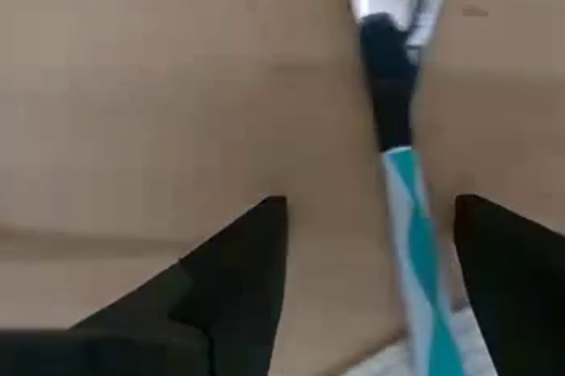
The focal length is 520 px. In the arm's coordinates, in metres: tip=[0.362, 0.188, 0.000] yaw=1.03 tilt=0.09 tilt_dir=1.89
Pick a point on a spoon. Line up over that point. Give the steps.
Spoon: pixel (394, 88)
Going straight down, the gripper lands at: (373, 215)
Gap right in the picture ≈ 0.003 m
Gap up in the picture ≈ 0.028 m
Picture right, in the arm's axes = (cos(yaw), sin(yaw)) = (cos(1.03), sin(1.03)) = (0.515, 0.857)
Picture up, in the arm's axes = (-sin(yaw), cos(yaw)) = (-0.857, 0.515)
Move = gap right × picture right + gap up × picture up = 0.003 × (0.515, 0.857) + 0.028 × (-0.857, 0.515) = (-0.022, 0.017) m
New position = tip + move = (0.362, 0.188) + (-0.022, 0.017) = (0.340, 0.205) m
Distance to move = √((-0.022)² + 0.017²) = 0.028 m
Lined up before the move (within 0.02 m)? 0.028 ≥ 0.02, so no
